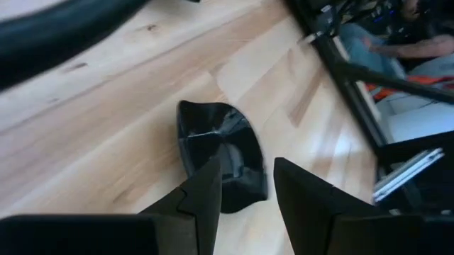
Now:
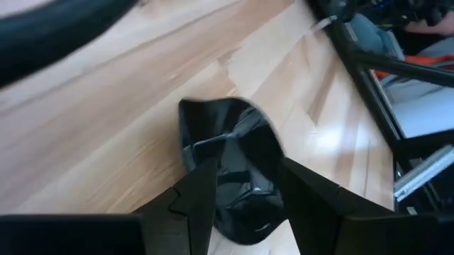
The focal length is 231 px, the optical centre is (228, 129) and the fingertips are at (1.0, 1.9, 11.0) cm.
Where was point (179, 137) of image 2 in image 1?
[176, 130]
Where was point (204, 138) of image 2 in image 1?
[196, 133]
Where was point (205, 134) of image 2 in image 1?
[197, 129]
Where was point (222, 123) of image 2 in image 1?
[211, 122]
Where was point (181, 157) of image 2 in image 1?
[177, 146]
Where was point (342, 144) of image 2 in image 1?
[322, 147]
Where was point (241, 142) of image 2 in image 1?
[226, 138]
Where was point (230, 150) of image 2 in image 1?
[214, 143]
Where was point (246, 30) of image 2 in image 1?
[235, 45]
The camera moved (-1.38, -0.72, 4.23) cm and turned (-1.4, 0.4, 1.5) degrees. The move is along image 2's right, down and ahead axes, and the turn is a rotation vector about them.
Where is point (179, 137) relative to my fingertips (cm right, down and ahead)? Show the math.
Match in image 1: (176, 130)
Lens distortion: small
With the camera's turn undone = (176, 130) rotated by (1.4, -0.4, -1.5) degrees = (174, 126)
Disparity in y = 126 - 137 = -11 px
Pixels from centre = 126 - 129 = -3 px
Depth = (focal length · move down - pixels from centre · move ahead) / disparity = (231 · (-0.72) - (-3) · 4.23) / (-11) = (-166.32 - (-12.69)) / (-11) = -153.63 / (-11) = 14.0 cm
Right of the camera = (x - centre x) · depth / focal length = (179 - 228) · 14.0 / 231 = -3.0 cm
Down from the camera = (y - centre y) · depth / focal length = (137 - 129) · 14.0 / 231 = 0.5 cm
Offset = (right, down, depth) - fingertips = (-3.0, 0.5, 14.0) - (1.0, 1.9, 11.0) = (-4.0, -1.4, 3.0) cm
If I closed now, would that point be between the fingertips? no
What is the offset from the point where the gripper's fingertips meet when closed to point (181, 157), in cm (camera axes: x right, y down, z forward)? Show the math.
Match in image 1: (177, 146)
Lens distortion: small
With the camera's turn undone = (177, 146) rotated by (1.4, -0.4, -1.5) degrees = (176, 142)
Disparity in y = 142 - 157 = -15 px
Pixels from centre = 142 - 129 = 13 px
Depth = (focal length · move down - pixels from centre · move ahead) / disparity = (231 · (-0.72) - 13 · 4.23) / (-15) = (-166.32 - 54.99) / (-15) = -221.31 / (-15) = 14.8 cm
Right of the camera = (x - centre x) · depth / focal length = (181 - 228) · 14.8 / 231 = -3.0 cm
Down from the camera = (y - centre y) · depth / focal length = (157 - 129) · 14.8 / 231 = 1.8 cm
Offset = (right, down, depth) - fingertips = (-3.0, 1.8, 14.8) - (1.0, 1.9, 11.0) = (-4.0, -0.1, 3.8) cm
If I closed now, would that point be between the fingertips? no
